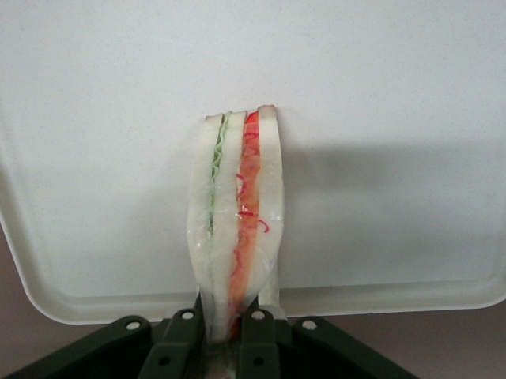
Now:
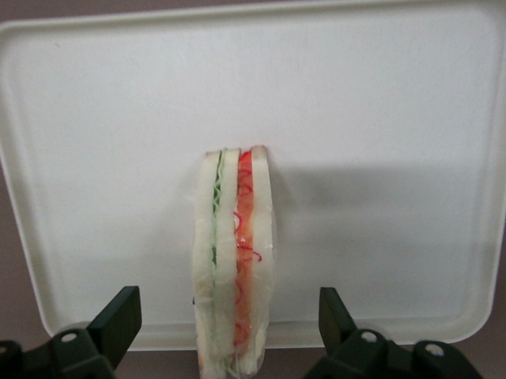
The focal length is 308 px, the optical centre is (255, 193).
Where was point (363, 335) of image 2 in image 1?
on the gripper
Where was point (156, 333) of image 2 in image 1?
[152, 304]
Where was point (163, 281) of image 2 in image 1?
[157, 247]
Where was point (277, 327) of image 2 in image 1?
[283, 295]
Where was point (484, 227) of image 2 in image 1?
out of view
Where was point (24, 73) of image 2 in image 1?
out of view
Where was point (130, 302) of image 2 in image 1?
on the gripper
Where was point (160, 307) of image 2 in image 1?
[155, 276]
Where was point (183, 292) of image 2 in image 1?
[180, 259]
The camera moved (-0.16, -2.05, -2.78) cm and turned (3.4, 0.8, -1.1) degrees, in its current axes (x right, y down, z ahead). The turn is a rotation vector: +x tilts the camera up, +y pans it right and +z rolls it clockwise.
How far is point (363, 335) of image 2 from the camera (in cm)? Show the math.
In image 1: it moves with the camera, so can't triangulate
Depth ≈ 10.5 cm
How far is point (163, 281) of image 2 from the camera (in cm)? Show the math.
In image 1: (157, 247)
Lens distortion: small
Corrected for the turn = (157, 247) rotated by (-3.4, -0.8, 1.1) degrees = (150, 264)
Disparity in y = 264 − 281 = -17 px
Pixels from centre = 264 − 193 = 71 px
Depth = (focal length × move down − pixels from centre × move ahead) / disparity = (308 × (-2.05) − 71 × (-2.78)) / (-17) = (-631.4 − (-197.38)) / (-17) = -434.02 / (-17) = 25.5 cm
